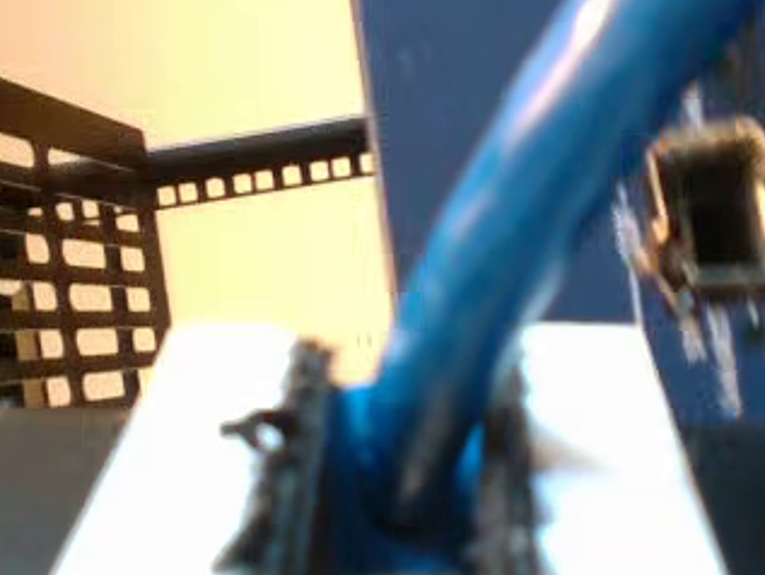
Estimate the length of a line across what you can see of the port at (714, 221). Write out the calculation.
True size ≈ 1.6 cm
Edges: (696, 129), (730, 299)
Size in the image = sqrt((730 - 696)^2 + (299 - 129)^2) = 173 px
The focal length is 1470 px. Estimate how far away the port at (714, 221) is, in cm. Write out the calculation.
Depth = focal length * true size / size in the image = 1470 * 1.6 / 173 = 13.6 cm
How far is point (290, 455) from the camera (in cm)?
9.0
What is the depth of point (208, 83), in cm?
243.2
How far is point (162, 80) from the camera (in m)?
2.46
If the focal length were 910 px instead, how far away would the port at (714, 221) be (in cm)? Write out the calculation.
Depth = focal length * true size / size in the image = 910 * 1.6 / 173 = 8.4 cm
